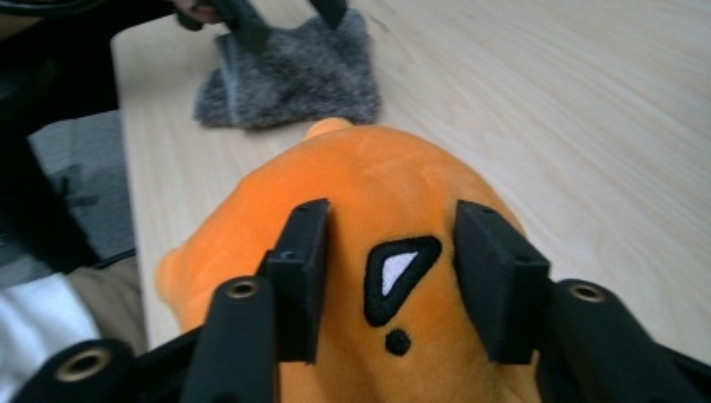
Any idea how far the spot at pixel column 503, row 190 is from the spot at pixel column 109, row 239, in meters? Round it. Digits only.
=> 1.22
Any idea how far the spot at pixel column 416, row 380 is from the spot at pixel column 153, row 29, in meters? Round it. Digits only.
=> 0.49
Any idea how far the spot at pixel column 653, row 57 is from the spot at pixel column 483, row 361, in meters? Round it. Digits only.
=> 0.34
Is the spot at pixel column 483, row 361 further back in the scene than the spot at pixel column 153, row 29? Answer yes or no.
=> no
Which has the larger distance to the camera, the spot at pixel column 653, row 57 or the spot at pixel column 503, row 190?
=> spot at pixel column 653, row 57
